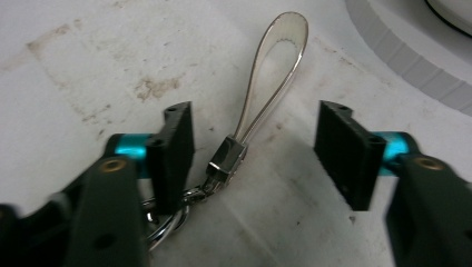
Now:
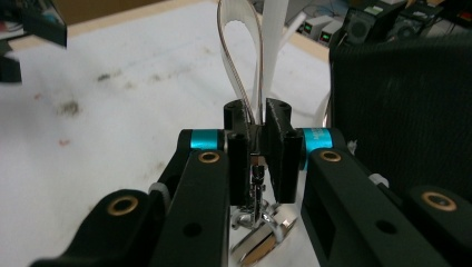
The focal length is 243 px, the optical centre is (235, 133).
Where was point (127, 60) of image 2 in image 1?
out of view
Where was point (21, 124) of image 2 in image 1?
out of view
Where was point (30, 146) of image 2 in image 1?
out of view
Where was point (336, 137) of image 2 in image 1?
on the gripper
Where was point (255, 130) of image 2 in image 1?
moved
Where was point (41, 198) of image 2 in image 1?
out of view
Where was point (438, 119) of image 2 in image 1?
out of view
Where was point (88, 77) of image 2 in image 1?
out of view
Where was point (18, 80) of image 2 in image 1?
out of view
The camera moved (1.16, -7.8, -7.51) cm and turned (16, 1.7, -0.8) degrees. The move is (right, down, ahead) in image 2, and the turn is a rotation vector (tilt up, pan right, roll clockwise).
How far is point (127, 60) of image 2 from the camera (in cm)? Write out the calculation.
Match in image 1: out of view, so can't triangulate
Estimated depth ≈ 36.5 cm
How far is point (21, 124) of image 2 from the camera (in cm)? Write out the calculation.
Match in image 1: out of view, so can't triangulate
Estimated depth ≈ 27.2 cm
